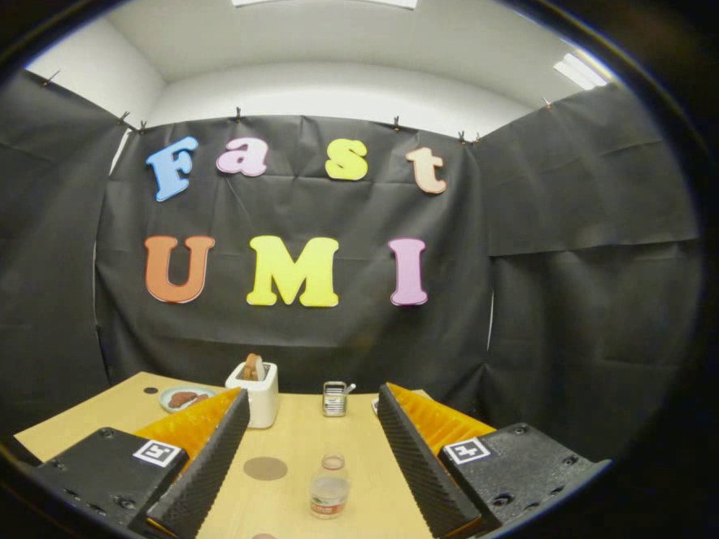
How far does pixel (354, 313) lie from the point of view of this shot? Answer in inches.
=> It's about 40.5 inches away.
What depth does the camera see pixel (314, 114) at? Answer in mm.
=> About 1226 millimetres from the camera.
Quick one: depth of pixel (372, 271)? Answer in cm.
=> Close to 107.2 centimetres.
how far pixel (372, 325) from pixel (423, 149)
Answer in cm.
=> My estimate is 102.7 centimetres.
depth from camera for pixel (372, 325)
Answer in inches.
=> Depth: 40.8 inches.
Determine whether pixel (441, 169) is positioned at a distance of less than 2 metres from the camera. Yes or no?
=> Yes
